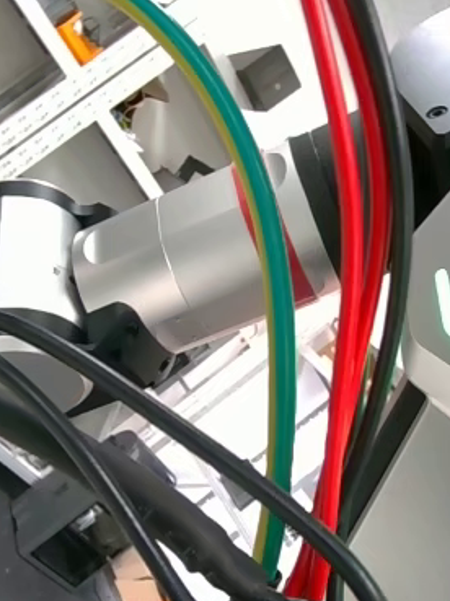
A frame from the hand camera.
Estimate depth: the surface at (x=212, y=373).
a. 3.05 metres b. 1.33 metres c. 2.02 metres d. 0.88 metres
=> a.
Which is the closer of the two, the surface at (x=77, y=549) or the surface at (x=441, y=434)?
a. the surface at (x=77, y=549) b. the surface at (x=441, y=434)
=> b.
Distance from camera to the surface at (x=95, y=580) minus distance to the surface at (x=87, y=103): what is it?
a. 1.35 metres b. 0.67 metres
=> b.
How far does the camera sit from the surface at (x=398, y=497)?
a. 0.36 metres b. 0.17 metres
=> b.
What distance separates the surface at (x=242, y=383) from the camera?
a. 3.14 metres b. 6.26 metres
=> a.
What's the distance between the surface at (x=77, y=549) and the surface at (x=441, y=434)?
a. 2.75 metres b. 0.63 metres c. 1.31 metres
=> a.
